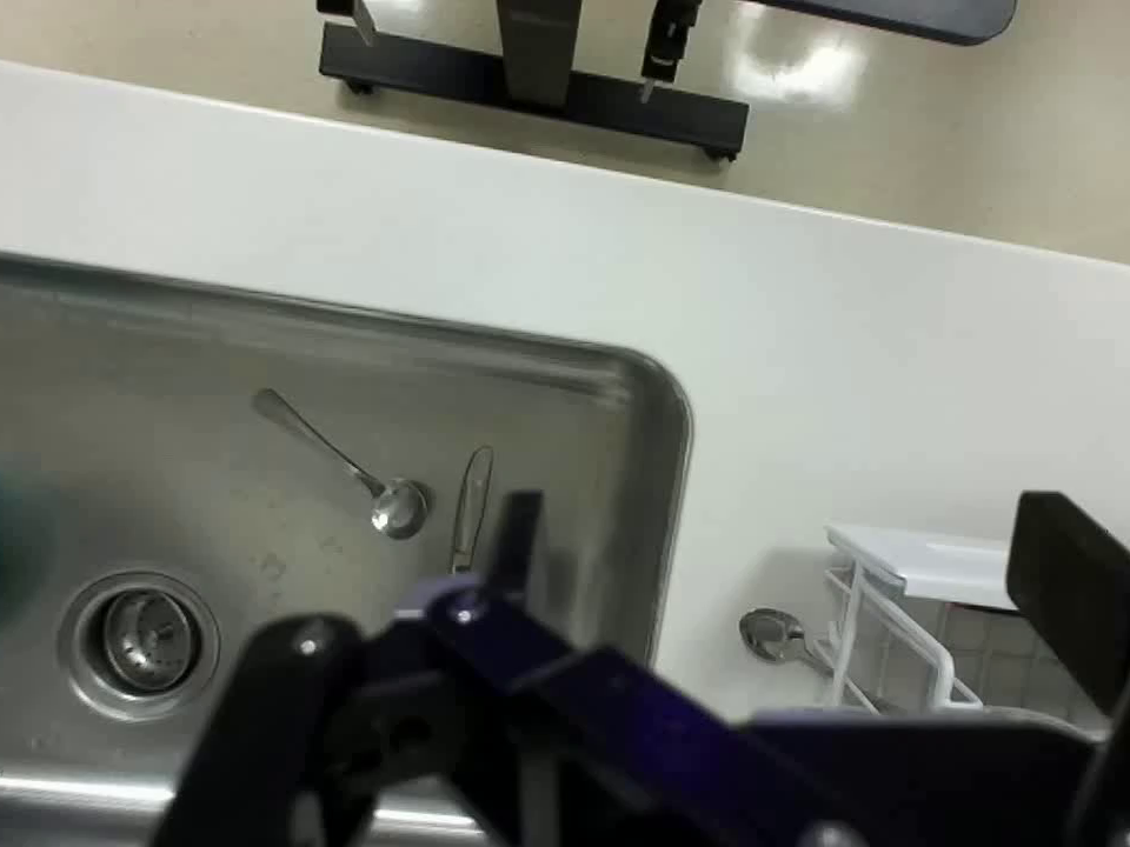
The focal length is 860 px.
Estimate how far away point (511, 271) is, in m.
0.509
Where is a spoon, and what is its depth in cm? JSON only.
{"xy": [399, 504], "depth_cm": 66.1}
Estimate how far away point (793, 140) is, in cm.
146.6
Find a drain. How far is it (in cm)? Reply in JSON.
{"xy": [138, 639], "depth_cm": 67.7}
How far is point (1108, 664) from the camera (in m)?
0.130
